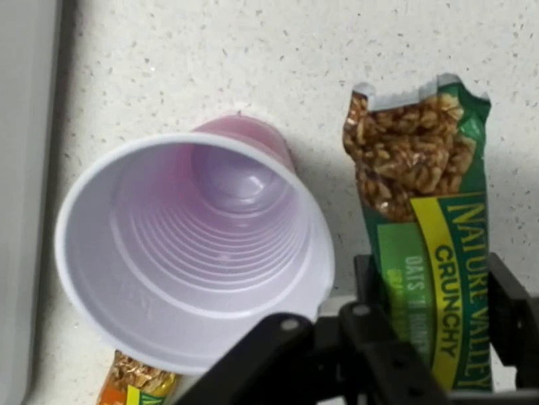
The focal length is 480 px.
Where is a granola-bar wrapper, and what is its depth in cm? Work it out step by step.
Pixel: (416, 130)
Edge pixels: (368, 232), (487, 232)
Span in pixels = 487 - 368 = 119 px
True span: about 3.5 cm
Distance = focal length * true span / span in pixels = 480 * 3.5 / 119 = 14.1 cm
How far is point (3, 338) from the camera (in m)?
0.30
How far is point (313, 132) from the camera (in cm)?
26.7
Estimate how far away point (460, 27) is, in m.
0.25
